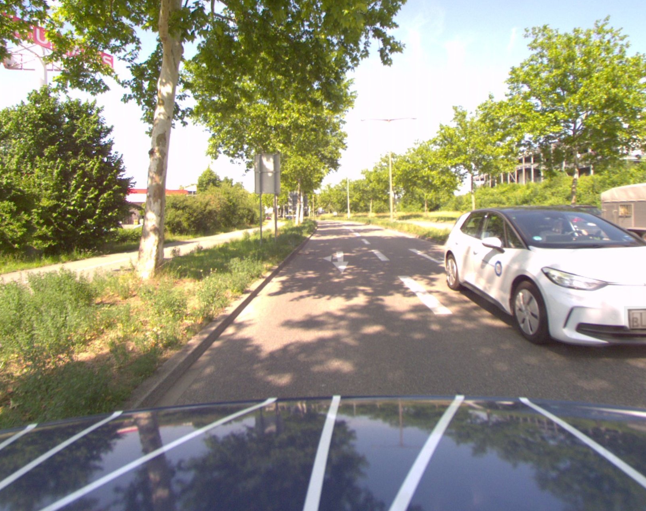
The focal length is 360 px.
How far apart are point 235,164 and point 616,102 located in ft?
72.1

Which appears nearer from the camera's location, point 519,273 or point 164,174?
point 519,273

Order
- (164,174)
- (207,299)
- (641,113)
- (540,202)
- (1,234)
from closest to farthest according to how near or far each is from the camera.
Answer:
(207,299)
(164,174)
(1,234)
(641,113)
(540,202)

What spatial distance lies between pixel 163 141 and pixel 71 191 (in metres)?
8.83

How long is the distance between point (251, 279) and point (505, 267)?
16.2ft

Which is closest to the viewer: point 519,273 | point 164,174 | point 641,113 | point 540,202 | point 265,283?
point 519,273

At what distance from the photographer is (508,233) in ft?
23.6

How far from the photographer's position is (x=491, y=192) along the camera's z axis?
2648 inches

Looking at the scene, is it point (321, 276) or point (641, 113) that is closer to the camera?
point (321, 276)

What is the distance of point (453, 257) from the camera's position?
650 centimetres

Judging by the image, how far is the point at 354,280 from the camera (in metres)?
8.92

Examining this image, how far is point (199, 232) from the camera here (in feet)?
89.1

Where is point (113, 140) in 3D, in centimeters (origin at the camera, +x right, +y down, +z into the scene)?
(-910, -501, 1577)

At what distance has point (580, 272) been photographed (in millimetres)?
4272

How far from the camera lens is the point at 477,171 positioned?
34625mm

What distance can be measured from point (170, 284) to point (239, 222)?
39657mm

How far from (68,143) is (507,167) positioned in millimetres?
35024

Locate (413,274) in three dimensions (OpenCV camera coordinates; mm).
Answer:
(2351, 461, 9364)

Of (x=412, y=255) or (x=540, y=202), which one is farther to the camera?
(x=540, y=202)

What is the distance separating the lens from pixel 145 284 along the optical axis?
7254mm

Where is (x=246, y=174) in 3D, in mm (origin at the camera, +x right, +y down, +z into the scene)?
(-4689, -5033, 22337)

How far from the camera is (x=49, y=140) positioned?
13.6 metres

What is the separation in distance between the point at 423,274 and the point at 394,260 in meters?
2.78
